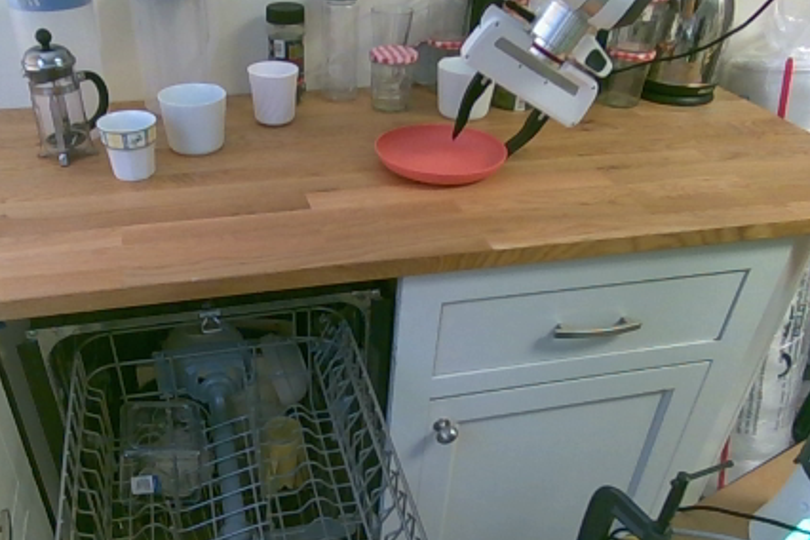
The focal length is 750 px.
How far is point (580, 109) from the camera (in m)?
1.059
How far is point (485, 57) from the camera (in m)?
1.028
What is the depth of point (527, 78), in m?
1.040
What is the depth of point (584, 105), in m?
1.054
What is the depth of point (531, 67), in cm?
103.1
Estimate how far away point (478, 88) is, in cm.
105.8
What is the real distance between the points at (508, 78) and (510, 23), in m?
0.072
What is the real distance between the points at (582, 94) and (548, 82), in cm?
5.2
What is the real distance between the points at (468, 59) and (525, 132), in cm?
13.9
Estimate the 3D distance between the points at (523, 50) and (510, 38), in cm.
2.5
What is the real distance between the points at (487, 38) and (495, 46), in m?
0.015
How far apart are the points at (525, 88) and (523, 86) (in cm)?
0.4
